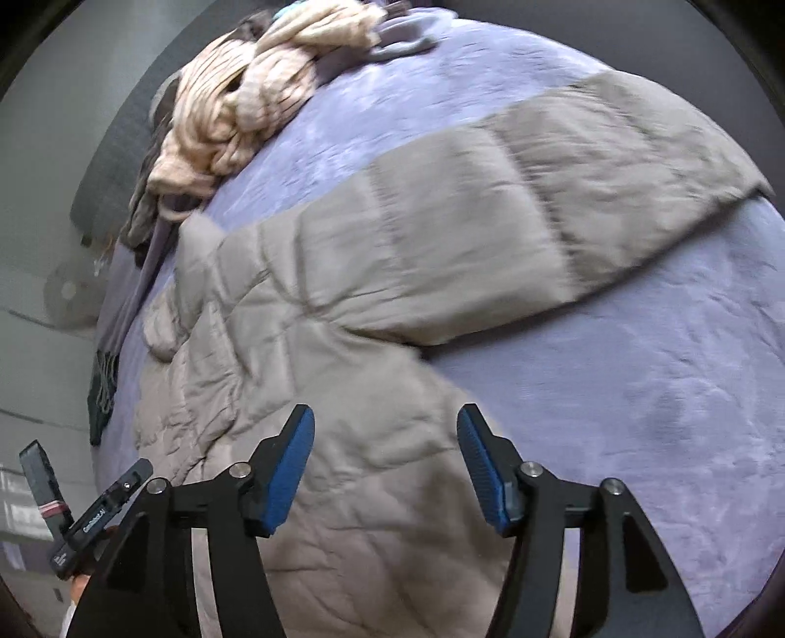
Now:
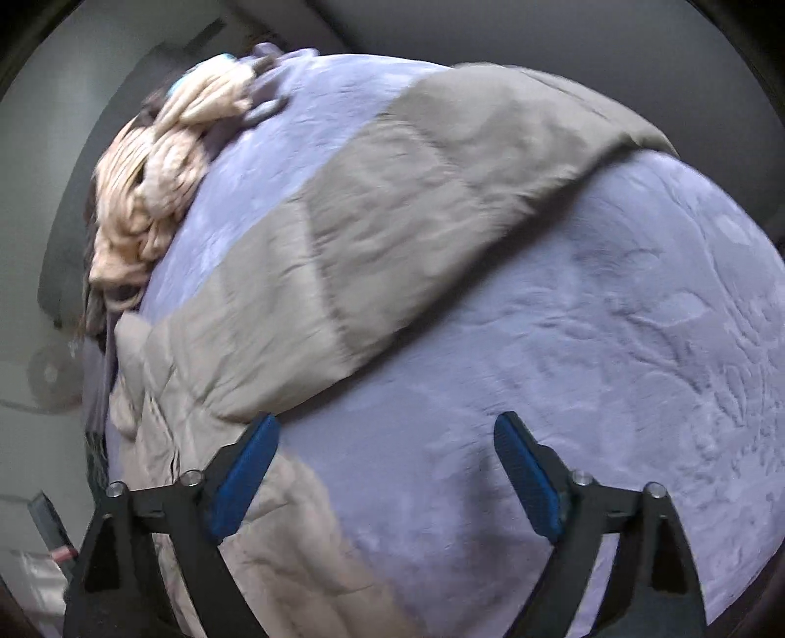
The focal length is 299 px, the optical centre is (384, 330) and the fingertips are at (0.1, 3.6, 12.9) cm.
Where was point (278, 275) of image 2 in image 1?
[485, 185]
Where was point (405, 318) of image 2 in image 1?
[641, 257]
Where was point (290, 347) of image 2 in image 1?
[513, 257]
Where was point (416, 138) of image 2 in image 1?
[619, 118]
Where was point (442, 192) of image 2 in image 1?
[654, 169]
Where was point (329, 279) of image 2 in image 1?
[552, 204]
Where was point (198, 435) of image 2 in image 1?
[304, 354]
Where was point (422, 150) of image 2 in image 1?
[628, 130]
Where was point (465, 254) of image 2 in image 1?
[684, 222]
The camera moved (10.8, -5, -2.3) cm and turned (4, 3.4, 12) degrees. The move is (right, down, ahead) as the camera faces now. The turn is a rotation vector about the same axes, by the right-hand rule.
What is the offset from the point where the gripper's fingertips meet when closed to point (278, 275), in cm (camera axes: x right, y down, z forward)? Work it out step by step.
Same point in image 1: (485, 185)
Lens distortion: large, but it mostly cancels out here
Corrected for the turn = (485, 185) rotated by (-4, -3.4, -12) degrees = (434, 197)
Disparity in x = 434 - 278 = 156 px
Pixels from centre = 434 - 384 = 50 px
Depth = (focal length * move right - pixels from centre * move ahead) / disparity = (299 * 10.8 - 50 * (-2.3)) / 156 = (3229.2 - (-115)) / 156 = 3344.2 / 156 = 21.4 cm
Right of the camera ~ -8.0 cm
Down from the camera ~ -4.2 cm
Offset = (right, down, depth) - fingertips = (-8.0, -4.2, 21.4) - (0.1, 3.6, 12.9) = (-8.1, -7.8, 8.5) cm
If I closed now, would that point be between the fingertips? no
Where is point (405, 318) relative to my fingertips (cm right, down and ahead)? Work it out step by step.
Same point in image 1: (641, 257)
Lens distortion: too large to triangulate
Depth by eye ~ 16.1 cm
Right of the camera = (x - centre x) * depth / focal length = (405 - 384) * 16.1 / 299 = 1.1 cm
Down from the camera = (y - centre y) * depth / focal length = (318 - 330) * 16.1 / 299 = -0.6 cm
Offset = (right, down, depth) - fingertips = (1.1, -0.6, 16.1) - (0.1, 3.6, 12.9) = (1.0, -4.2, 3.2) cm
If I closed now, would that point be between the fingertips? no
